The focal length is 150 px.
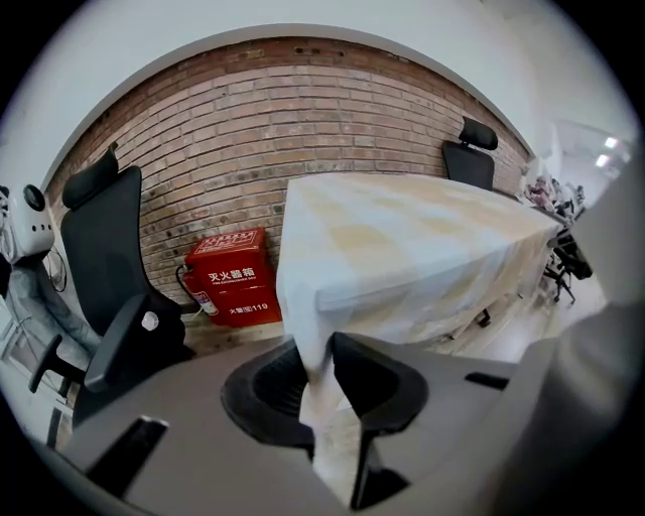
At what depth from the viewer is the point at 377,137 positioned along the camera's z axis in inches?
25.12

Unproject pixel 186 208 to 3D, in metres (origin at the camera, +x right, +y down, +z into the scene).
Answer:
(-0.690, -0.259, 0.606)

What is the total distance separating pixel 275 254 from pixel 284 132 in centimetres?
63.0

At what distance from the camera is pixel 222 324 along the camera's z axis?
0.86 m

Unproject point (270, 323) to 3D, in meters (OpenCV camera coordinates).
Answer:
(-0.324, 0.402, 0.886)

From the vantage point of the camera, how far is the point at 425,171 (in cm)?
78.4

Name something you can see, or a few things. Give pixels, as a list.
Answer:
- tablecloth [403,253]

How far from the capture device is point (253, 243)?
62.9 cm

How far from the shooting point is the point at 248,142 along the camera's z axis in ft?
1.77

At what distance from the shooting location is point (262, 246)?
0.66 meters

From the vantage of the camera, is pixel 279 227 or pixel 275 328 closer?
pixel 279 227

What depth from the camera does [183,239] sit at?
2.224 ft

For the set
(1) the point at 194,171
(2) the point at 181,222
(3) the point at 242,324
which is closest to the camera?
(1) the point at 194,171

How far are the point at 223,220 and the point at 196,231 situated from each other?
0.586 ft

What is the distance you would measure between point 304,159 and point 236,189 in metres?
0.35

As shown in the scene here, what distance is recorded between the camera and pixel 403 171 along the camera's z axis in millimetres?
762

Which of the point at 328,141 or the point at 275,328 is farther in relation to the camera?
the point at 275,328

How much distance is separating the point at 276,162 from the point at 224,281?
0.61 meters
